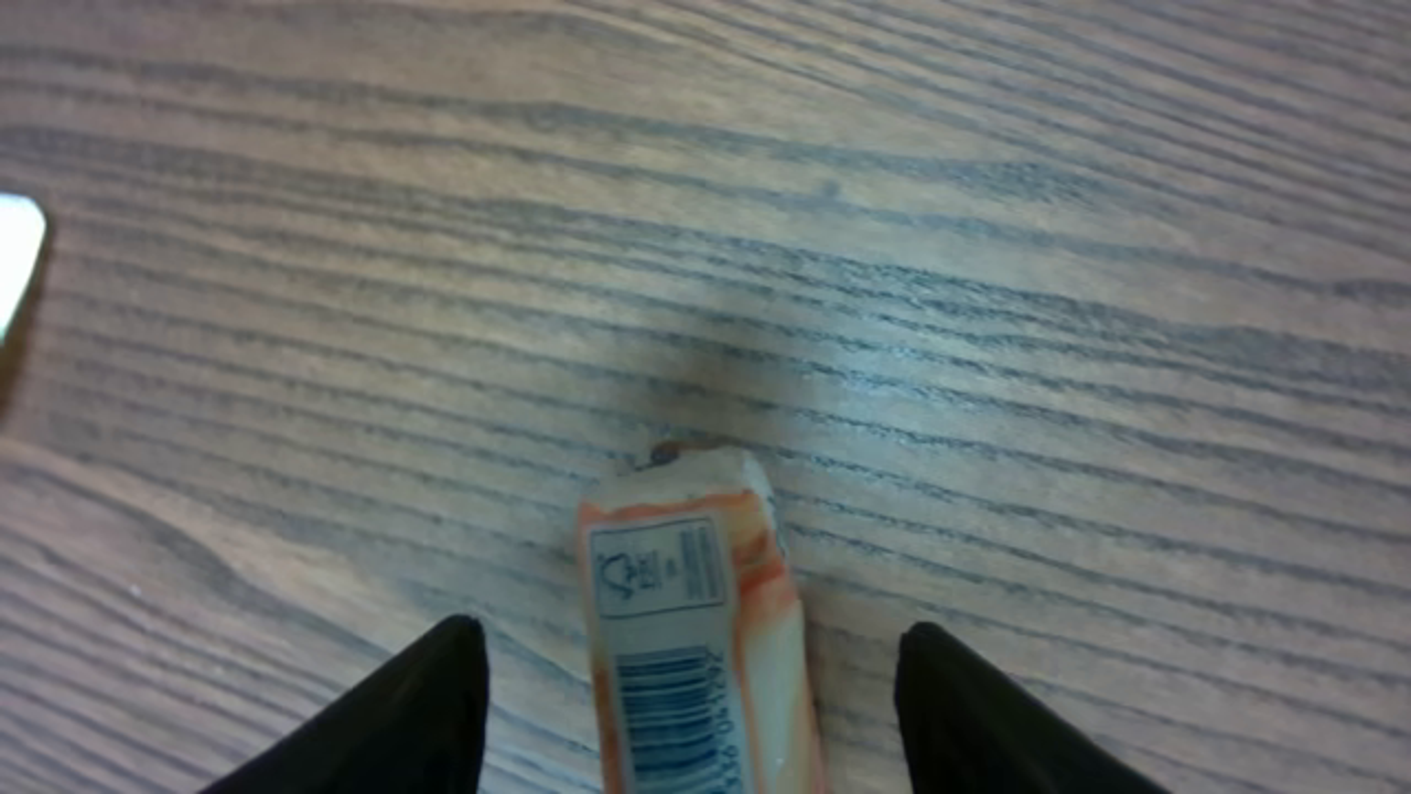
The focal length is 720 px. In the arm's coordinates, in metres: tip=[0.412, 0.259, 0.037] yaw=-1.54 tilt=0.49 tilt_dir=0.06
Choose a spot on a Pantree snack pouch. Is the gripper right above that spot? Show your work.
Pantree snack pouch: at (693, 607)
Spot straight below the gripper: (697, 656)
Offset right in the image: about -0.001 m
Offset up in the image: about 0.010 m
Image right, in the arm's axes = (cos(yaw), sin(yaw)) = (cos(-1.54), sin(-1.54)) = (0.031, -1.000)
Image up, in the arm's axes = (-sin(yaw), cos(yaw)) = (1.000, 0.031)
Move = offset right * image right + offset up * image up = -0.001 * (0.031, -1.000) + 0.010 * (1.000, 0.031) = (0.010, 0.001) m
Target = tip + move = (0.412, 0.259) + (0.010, 0.001) = (0.422, 0.260) m
Distance to move = sqrt(0.010^2 + 0.001^2) = 0.010 m
Lined up (within 0.02 m)? 0.010 < 0.02, so yes
